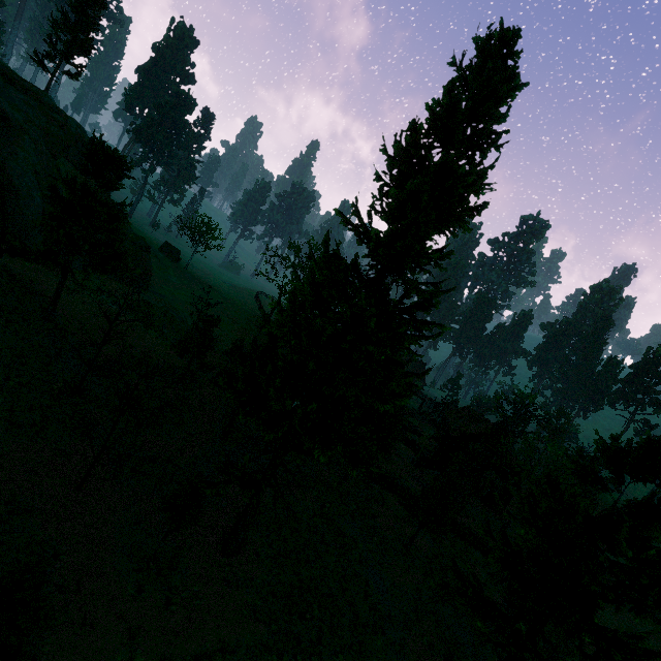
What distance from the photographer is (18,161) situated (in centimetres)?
2592

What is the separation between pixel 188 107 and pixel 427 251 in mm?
83730

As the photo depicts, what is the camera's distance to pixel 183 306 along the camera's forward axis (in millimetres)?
41594

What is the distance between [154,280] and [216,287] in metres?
20.6

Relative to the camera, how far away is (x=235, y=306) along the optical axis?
5844 cm

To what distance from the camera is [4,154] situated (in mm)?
25469

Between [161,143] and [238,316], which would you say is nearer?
[238,316]

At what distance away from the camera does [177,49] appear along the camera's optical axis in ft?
245

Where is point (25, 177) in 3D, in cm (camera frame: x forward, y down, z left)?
(2609, -1211, 2410)

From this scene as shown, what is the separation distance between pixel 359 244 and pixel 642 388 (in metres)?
89.6

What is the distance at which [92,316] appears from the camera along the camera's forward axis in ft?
83.9

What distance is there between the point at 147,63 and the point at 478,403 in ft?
335

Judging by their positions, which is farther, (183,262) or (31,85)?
(183,262)

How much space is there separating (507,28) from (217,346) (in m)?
35.1

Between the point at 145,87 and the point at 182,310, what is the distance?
64.9 metres

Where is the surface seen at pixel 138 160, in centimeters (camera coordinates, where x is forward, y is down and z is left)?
(7131, -3666, 4134)

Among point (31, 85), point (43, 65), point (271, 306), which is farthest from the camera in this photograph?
point (43, 65)

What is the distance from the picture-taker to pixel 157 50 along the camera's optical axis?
70688 mm

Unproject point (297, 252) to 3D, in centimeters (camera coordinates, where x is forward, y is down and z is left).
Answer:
(4769, -1125, 469)

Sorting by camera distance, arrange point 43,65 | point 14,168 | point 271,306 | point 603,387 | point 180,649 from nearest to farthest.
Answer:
point 180,649 < point 271,306 < point 14,168 < point 43,65 < point 603,387

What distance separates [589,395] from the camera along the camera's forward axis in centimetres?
7738

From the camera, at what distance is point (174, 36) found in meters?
72.4

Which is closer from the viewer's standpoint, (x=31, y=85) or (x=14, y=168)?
(x=14, y=168)
